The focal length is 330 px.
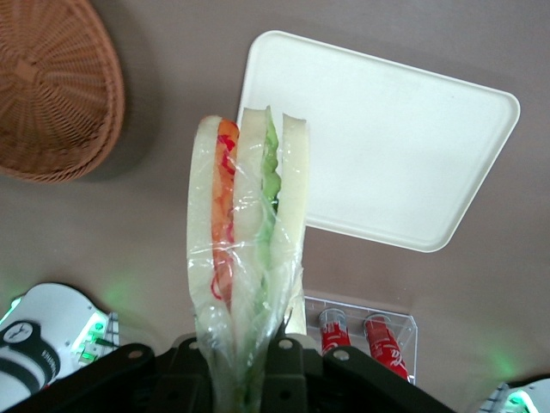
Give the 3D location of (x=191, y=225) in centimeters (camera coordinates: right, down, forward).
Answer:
(-3.4, 0.6, 13.3)

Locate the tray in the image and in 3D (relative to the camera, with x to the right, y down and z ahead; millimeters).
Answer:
[387, 146], at (163, -95, 494)

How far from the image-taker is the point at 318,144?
497mm

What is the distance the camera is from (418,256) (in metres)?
0.582

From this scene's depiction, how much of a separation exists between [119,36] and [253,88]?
0.188 meters

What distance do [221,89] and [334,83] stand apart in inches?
6.24

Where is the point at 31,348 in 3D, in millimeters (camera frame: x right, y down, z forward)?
(-399, 223, 538)

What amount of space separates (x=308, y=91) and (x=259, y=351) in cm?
41.2

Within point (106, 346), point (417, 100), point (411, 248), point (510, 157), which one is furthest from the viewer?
point (106, 346)

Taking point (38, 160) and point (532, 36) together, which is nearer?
point (532, 36)

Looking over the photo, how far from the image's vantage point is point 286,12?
1.382ft

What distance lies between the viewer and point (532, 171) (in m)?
0.500

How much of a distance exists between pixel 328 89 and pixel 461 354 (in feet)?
1.984

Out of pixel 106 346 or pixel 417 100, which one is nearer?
pixel 417 100

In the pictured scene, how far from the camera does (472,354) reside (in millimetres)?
685

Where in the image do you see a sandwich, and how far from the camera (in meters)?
(245, 259), 0.124 meters

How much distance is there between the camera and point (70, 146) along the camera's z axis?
49.9 cm

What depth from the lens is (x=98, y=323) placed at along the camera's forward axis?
0.671m

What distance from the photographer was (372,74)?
44.9 centimetres
